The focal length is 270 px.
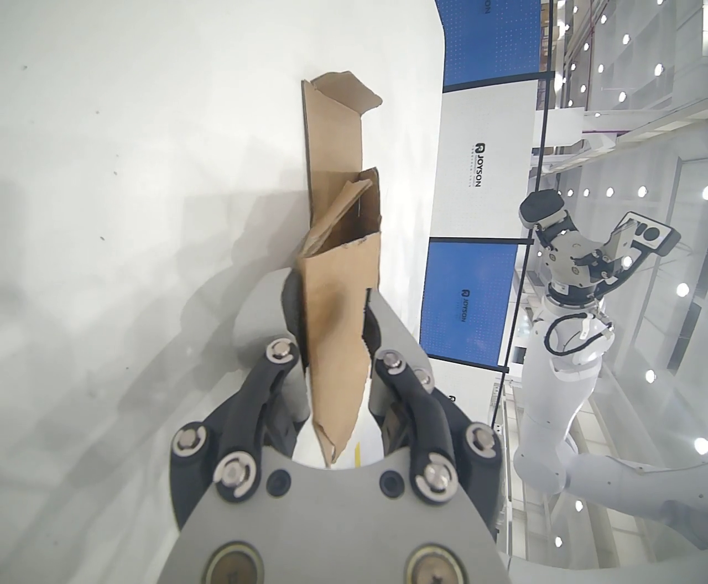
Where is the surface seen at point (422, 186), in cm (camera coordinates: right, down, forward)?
(15.0, -19.9, 46.9)

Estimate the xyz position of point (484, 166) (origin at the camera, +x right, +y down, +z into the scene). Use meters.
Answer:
(1.414, -1.264, 2.491)

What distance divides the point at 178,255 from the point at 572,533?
6.070m

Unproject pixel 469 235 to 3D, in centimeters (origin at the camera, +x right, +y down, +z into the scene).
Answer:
(138.5, -64.7, 276.9)

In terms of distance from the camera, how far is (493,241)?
8.748ft

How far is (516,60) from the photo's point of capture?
2106 mm

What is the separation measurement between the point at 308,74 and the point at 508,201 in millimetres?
2982

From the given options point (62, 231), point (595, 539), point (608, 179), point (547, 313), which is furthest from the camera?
point (608, 179)

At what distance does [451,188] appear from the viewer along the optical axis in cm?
271.5

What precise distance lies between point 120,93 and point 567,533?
6138 millimetres

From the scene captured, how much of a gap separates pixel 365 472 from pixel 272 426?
30 millimetres

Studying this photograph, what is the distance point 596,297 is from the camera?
34.3 centimetres

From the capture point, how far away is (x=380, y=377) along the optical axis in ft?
0.275

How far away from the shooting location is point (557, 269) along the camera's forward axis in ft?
1.170

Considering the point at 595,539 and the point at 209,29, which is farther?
the point at 595,539

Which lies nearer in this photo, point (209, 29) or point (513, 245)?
point (209, 29)

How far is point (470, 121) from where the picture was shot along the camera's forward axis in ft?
7.991

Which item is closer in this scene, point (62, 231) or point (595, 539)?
point (62, 231)

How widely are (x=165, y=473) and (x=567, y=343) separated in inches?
19.43

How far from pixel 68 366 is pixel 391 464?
90mm

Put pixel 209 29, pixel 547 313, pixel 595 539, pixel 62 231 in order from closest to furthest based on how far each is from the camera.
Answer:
pixel 62 231, pixel 209 29, pixel 547 313, pixel 595 539

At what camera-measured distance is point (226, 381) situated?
123 mm

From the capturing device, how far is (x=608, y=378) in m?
4.557
